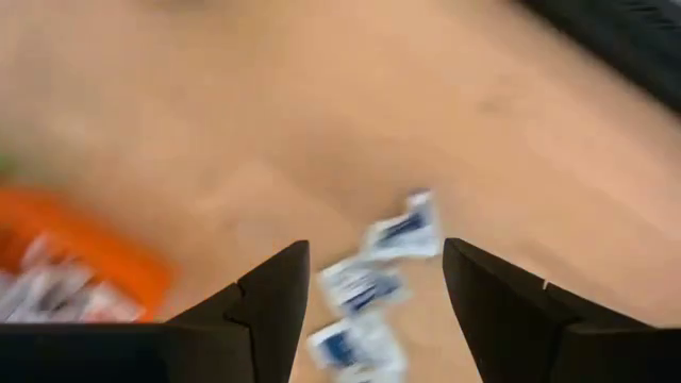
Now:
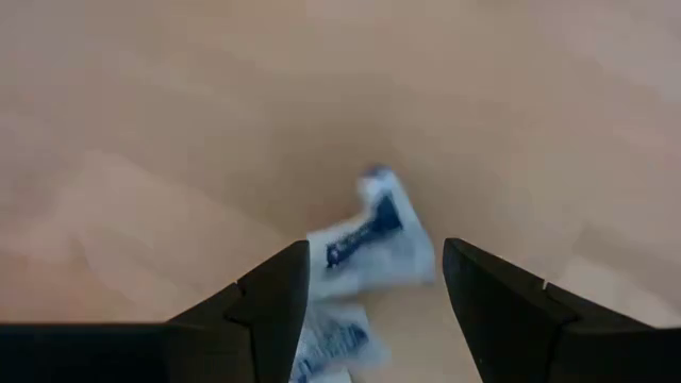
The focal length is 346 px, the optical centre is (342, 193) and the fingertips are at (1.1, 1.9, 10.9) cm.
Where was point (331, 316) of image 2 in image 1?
[375, 272]
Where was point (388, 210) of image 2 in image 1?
[420, 216]
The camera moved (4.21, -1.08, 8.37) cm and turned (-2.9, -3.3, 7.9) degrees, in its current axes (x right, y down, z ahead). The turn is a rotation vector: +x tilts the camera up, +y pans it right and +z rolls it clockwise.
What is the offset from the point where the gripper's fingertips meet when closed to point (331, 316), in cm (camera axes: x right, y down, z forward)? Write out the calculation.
Match in image 1: (375, 272)
Lens distortion: small
With the camera's turn undone = (375, 272) rotated by (2.9, 3.3, -7.9) degrees = (404, 248)
Disparity in x = 404 - 331 = 73 px
Pixels from centre = 404 - 342 = 62 px
Depth = (focal length * move right - pixels from centre * move ahead) / disparity = (346 * 4.21 - 62 * 8.37) / 73 = (1456.66 - 518.94) / 73 = 937.72 / 73 = 12.8 cm
Right of the camera = (x - centre x) * depth / focal length = (331 - 342) * 12.8 / 346 = -0.4 cm
Down from the camera = (y - centre y) * depth / focal length = (316 - 193) * 12.8 / 346 = 4.6 cm
Offset = (right, down, depth) - fingertips = (-0.4, 4.6, 12.8) - (1.1, 1.9, 10.9) = (-1.5, 2.7, 1.9) cm
Between the fingers? no
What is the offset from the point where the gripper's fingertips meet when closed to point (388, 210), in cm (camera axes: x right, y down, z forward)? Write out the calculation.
Match in image 1: (420, 216)
Lens distortion: small
With the camera's turn undone = (420, 216) rotated by (2.9, 3.3, -7.9) degrees = (442, 186)
Disparity in x = 442 - 388 = 54 px
Pixels from centre = 442 - 342 = 100 px
Depth = (focal length * move right - pixels from centre * move ahead) / disparity = (346 * 4.21 - 100 * 8.37) / 54 = (1456.66 - 837) / 54 = 619.66 / 54 = 11.5 cm
Right of the camera = (x - centre x) * depth / focal length = (388 - 342) * 11.5 / 346 = 1.5 cm
Down from the camera = (y - centre y) * depth / focal length = (210 - 193) * 11.5 / 346 = 0.6 cm
Offset = (right, down, depth) - fingertips = (1.5, 0.6, 11.5) - (1.1, 1.9, 10.9) = (0.4, -1.3, 0.6) cm
Between the fingers? maybe
